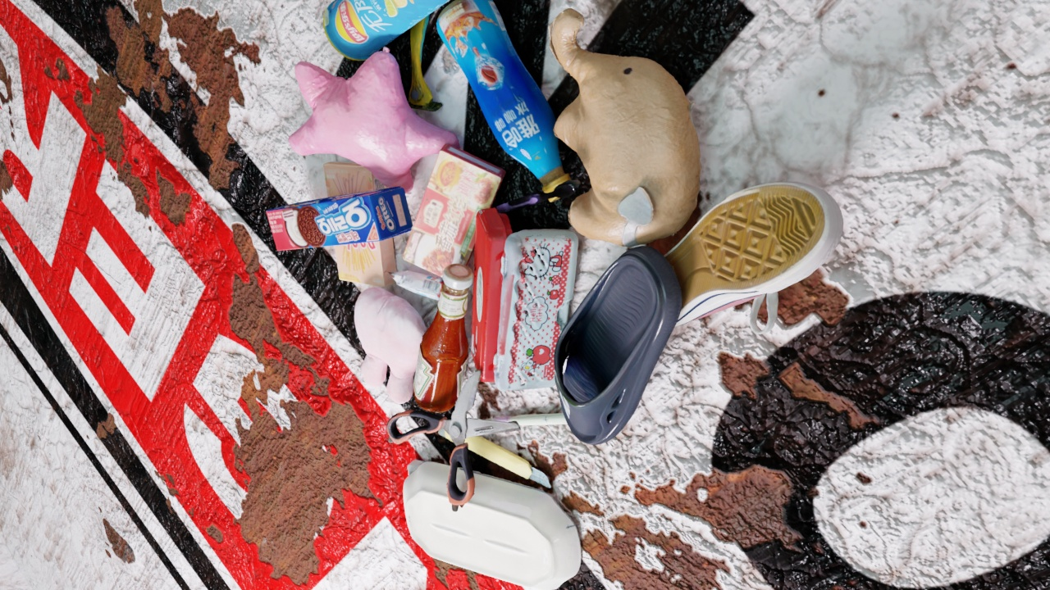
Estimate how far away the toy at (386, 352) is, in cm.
98.7
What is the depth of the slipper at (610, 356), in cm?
76.2
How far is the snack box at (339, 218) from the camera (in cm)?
92.4
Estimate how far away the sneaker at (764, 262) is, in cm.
67.5
